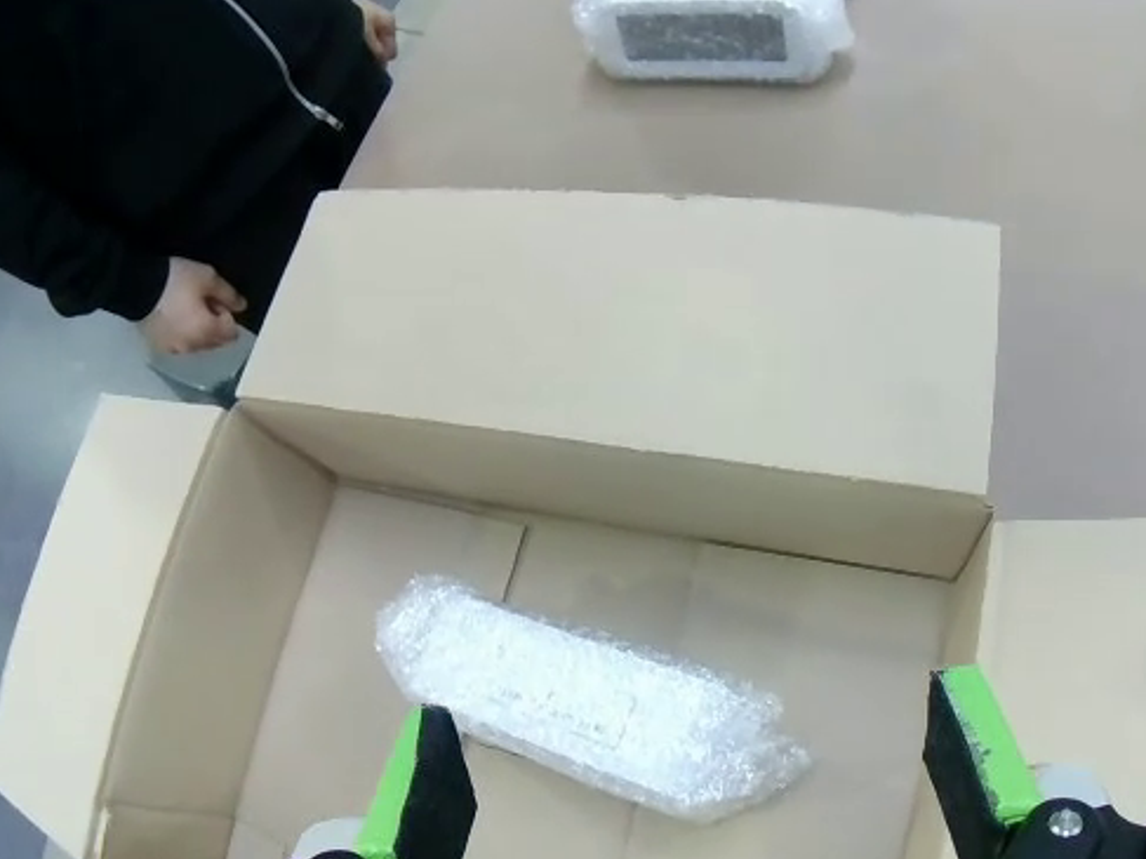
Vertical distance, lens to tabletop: 403 mm
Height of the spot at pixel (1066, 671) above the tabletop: 111 mm
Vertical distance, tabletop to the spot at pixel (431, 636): 84 mm
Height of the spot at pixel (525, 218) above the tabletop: 112 mm
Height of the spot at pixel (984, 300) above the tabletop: 112 mm
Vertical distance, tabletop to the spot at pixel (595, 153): 0 mm
